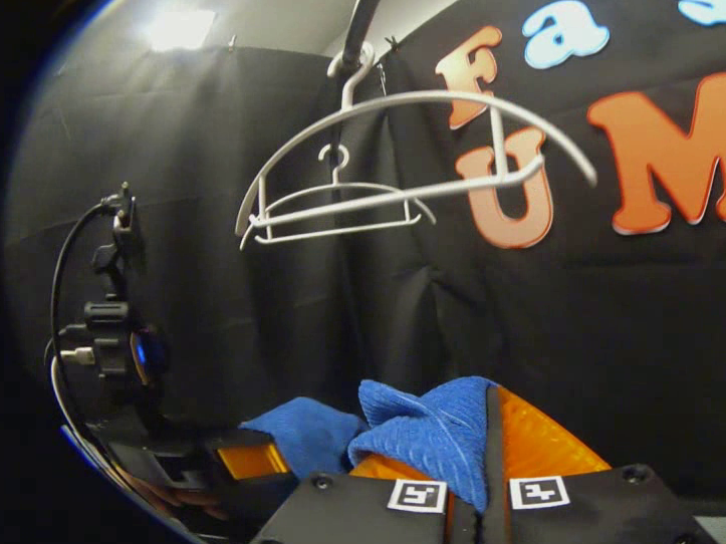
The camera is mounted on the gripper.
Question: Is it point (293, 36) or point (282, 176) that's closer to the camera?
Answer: point (282, 176)

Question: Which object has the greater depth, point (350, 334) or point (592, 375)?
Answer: point (350, 334)

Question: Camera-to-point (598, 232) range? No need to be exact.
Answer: 20 inches

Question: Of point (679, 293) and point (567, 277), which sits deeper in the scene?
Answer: point (567, 277)

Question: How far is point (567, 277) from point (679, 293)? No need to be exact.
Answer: 11 inches

